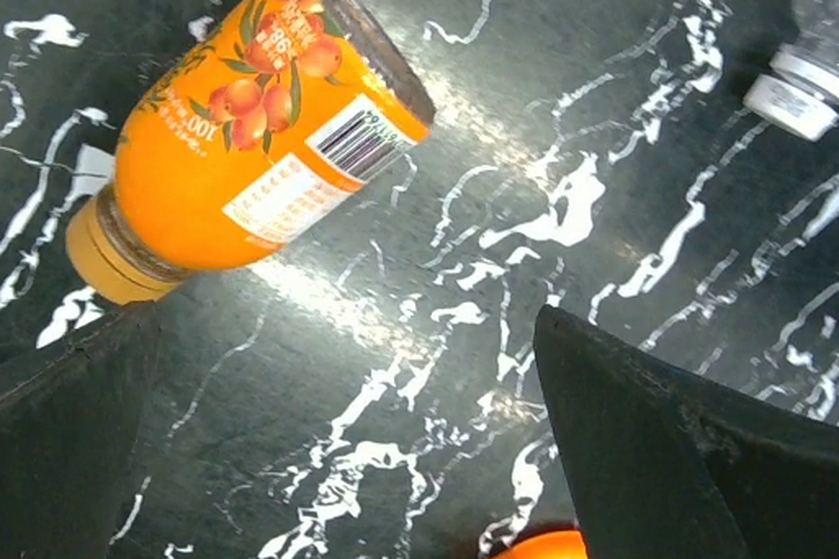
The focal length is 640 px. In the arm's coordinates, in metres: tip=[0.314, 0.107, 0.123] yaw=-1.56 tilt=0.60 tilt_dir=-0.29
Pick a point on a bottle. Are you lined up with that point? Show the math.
Bottle: at (285, 113)
Going straight down, the gripper lands at: (295, 210)
Gap right in the picture ≈ -0.011 m
Gap up in the picture ≈ 0.044 m
Picture right, in the arm's axes = (cos(yaw), sin(yaw)) = (cos(-1.56), sin(-1.56)) = (0.011, -1.000)
Picture up, in the arm's axes = (-sin(yaw), cos(yaw)) = (1.000, 0.011)
Move = gap right × picture right + gap up × picture up = -0.011 × (0.011, -1.000) + 0.044 × (1.000, 0.011) = (0.044, 0.011) m
Goal = tip + move = (0.314, 0.107) + (0.044, 0.011) = (0.358, 0.118) m
Distance to move = √(0.044² + 0.011²) = 0.045 m
Lined up (within 0.02 m)? 0.045 ≥ 0.02, so no
